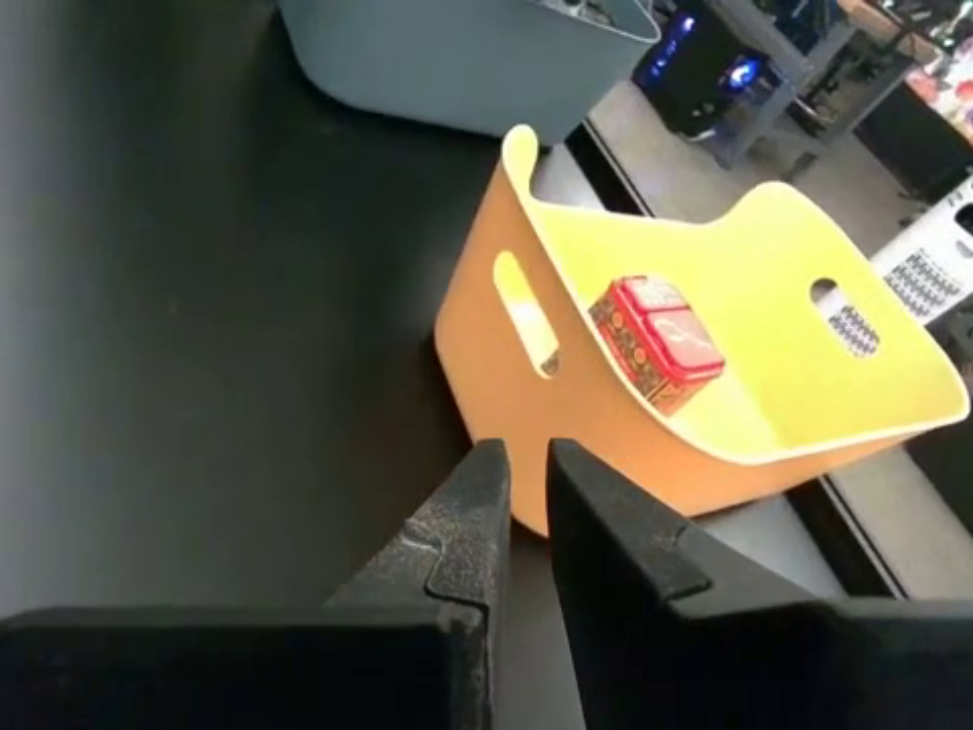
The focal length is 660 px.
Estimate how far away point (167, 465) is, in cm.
25.5
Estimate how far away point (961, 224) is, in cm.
109.0
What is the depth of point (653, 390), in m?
0.321
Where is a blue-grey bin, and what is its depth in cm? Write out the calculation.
Location: (483, 67)
Edge pixels: (305, 71), (629, 71)
Size in pixels = 629 - 305 = 324 px
Real size ≈ 24.3 cm
Depth = focal length · real size / size in pixels = 660 · 24.3 / 324 = 49.5 cm
